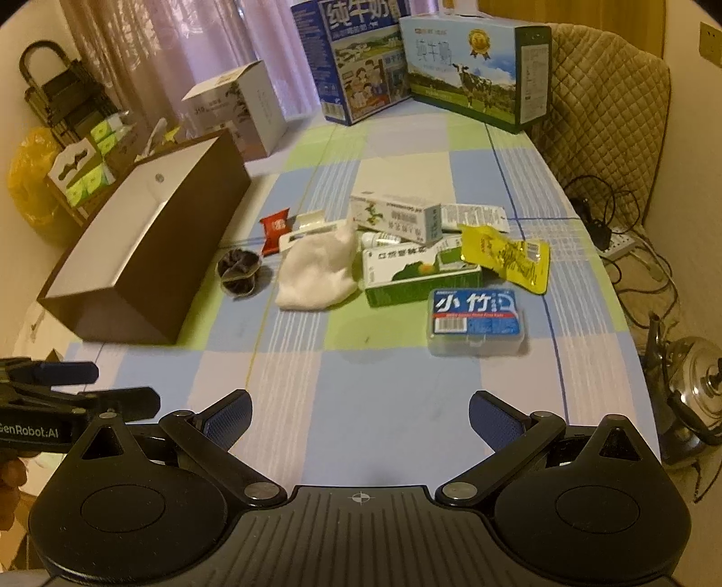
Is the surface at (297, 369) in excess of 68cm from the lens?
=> no
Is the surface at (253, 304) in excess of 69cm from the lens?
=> no
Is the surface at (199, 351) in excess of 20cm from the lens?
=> yes
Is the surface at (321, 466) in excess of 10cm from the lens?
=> yes
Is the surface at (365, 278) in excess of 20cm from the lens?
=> yes
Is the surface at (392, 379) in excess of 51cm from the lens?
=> no
